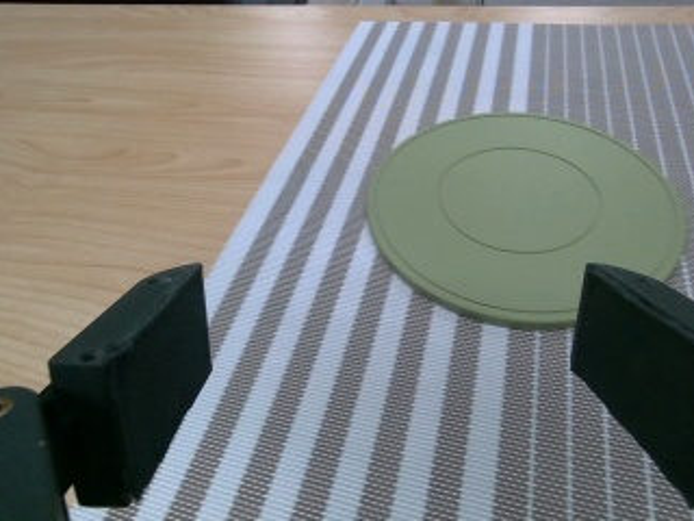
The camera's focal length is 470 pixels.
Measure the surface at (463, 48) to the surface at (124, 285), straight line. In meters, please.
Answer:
0.304
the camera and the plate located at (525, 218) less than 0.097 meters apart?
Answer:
no
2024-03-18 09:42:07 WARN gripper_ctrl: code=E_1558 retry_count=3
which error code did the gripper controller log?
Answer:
the logged code is E_1558.
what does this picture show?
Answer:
a robot's dark gripper fingers are in front of a flat green disc on a striped placemat, which lies on a light wooden surface.
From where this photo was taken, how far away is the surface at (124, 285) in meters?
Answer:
0.250
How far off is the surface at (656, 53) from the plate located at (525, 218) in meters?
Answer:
0.210
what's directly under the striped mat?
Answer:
the striped mat is on a light wooden surface.
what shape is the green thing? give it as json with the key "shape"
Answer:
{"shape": "round"}
